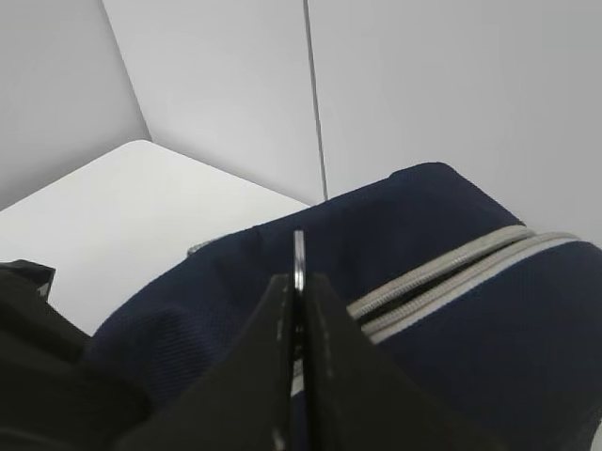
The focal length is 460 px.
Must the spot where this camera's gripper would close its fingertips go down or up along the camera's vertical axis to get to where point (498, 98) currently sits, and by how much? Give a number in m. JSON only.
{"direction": "up", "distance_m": 0.110}

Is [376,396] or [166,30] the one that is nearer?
[376,396]

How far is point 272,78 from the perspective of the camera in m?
0.525

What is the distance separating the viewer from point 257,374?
74mm

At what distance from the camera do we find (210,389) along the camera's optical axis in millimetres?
70

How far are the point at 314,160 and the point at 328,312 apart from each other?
462mm

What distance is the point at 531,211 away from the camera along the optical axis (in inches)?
15.36

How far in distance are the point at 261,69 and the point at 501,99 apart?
274 mm

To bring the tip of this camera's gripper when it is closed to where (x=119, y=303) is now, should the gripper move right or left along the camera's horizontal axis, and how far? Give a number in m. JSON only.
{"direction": "left", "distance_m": 0.197}

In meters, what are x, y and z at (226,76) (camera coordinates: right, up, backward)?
(-0.098, 0.166, -0.584)

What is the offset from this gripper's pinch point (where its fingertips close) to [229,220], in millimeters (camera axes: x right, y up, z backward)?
(-94, 9, -474)

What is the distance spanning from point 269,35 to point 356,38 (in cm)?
11.6

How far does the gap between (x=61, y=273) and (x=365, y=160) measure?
0.383m

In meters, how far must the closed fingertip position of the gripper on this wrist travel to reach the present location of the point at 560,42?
0.286

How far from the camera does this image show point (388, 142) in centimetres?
45.6

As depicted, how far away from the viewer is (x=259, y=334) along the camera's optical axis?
8.7cm

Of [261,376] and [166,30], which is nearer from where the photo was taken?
[261,376]

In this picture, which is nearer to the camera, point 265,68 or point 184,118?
point 265,68

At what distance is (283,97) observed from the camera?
1.731 ft

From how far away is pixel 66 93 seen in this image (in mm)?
735

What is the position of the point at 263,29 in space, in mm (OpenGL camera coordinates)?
(-42, 189, -491)

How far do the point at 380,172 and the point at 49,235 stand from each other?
44.9 cm

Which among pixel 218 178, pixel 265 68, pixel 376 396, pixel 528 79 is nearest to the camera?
pixel 376 396

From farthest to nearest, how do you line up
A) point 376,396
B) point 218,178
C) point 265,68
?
1. point 218,178
2. point 265,68
3. point 376,396

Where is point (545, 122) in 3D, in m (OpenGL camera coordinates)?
(0.178, 0.063, -0.343)

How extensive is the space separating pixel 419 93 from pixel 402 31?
0.054 meters

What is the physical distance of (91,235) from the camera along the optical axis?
0.610 m
